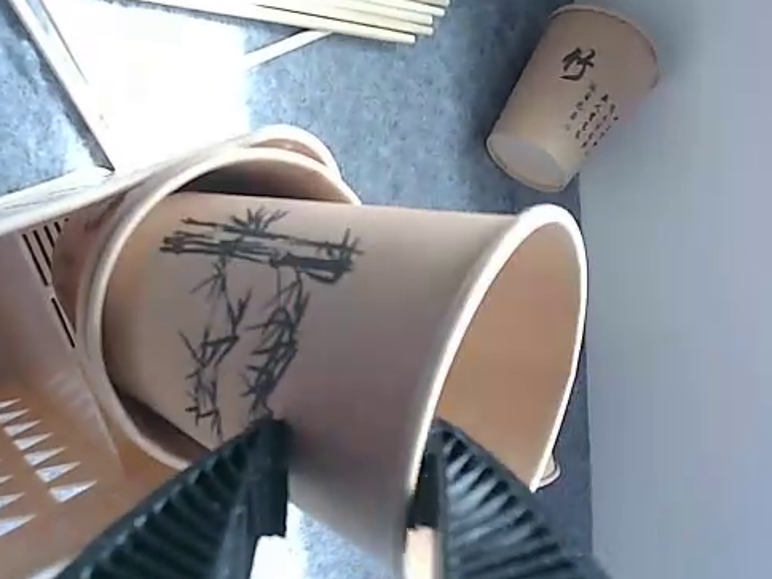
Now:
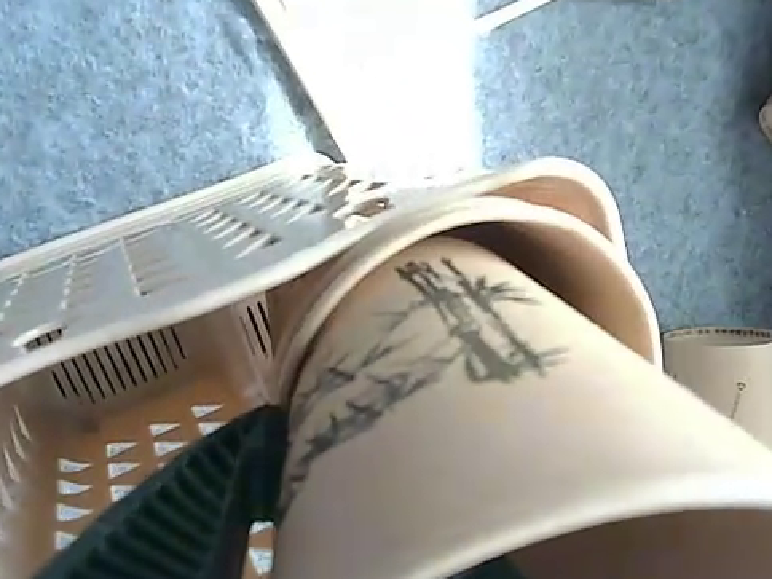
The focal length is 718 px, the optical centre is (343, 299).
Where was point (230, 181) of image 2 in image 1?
[19, 192]
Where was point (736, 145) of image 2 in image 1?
[472, 169]
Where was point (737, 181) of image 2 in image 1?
[476, 198]
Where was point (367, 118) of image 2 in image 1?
[152, 137]
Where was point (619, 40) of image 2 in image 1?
[370, 79]
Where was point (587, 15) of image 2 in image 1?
[341, 56]
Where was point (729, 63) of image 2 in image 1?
[459, 101]
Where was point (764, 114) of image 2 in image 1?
[490, 142]
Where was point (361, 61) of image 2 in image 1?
[143, 85]
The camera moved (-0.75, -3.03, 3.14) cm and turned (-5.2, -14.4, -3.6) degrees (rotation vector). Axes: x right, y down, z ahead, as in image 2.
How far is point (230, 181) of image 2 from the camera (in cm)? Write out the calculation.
In image 1: (19, 192)
Lens distortion: small
Without the rotation = (19, 192) rotated by (5.2, 14.4, 3.6) degrees = (223, 121)
Shift in y = 121 - 181 = -60 px
Pixels from centre = 121 - 299 = -178 px
Depth = (focal length * move down - pixels from centre * move ahead) / shift = (718 * (-3.03) - (-178) * 3.14) / (-60) = (-2175.54 - (-558.92)) / (-60) = -1616.62 / (-60) = 26.9 cm
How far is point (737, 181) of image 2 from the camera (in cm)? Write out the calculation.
In image 1: (476, 198)
Lens distortion: small
Without the rotation = (476, 198) rotated by (5.2, 14.4, 3.6) degrees = (690, 134)
Shift in x = 690 - 737 = -47 px
Pixels from centre = 690 - 343 = 347 px
Depth = (focal length * move right - pixels from centre * move ahead) / shift = (718 * (-0.75) - 347 * 3.14) / (-47) = (-538.5 - 1089.58) / (-47) = -1628.08 / (-47) = 34.6 cm
